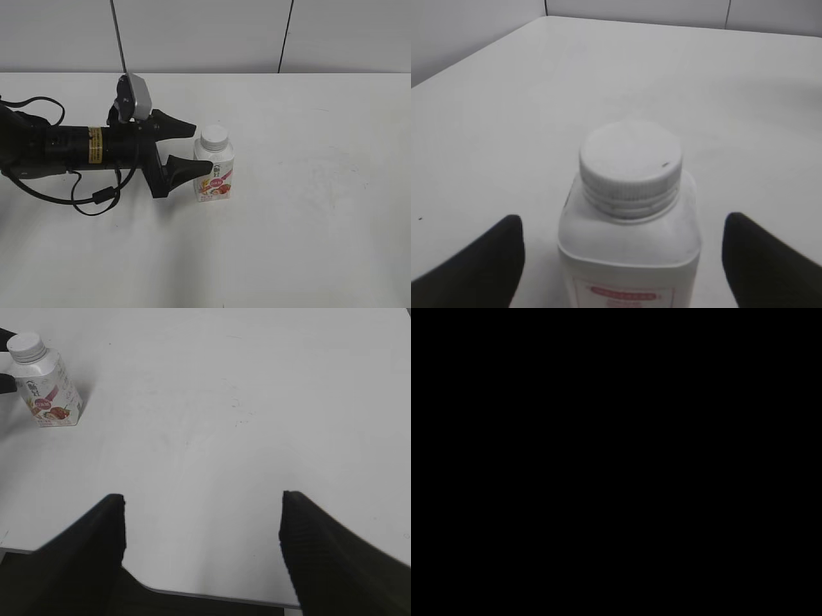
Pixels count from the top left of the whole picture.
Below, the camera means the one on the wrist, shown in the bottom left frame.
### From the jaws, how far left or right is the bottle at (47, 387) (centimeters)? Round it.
Left 18 centimeters

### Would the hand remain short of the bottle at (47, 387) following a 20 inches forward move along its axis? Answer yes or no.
No

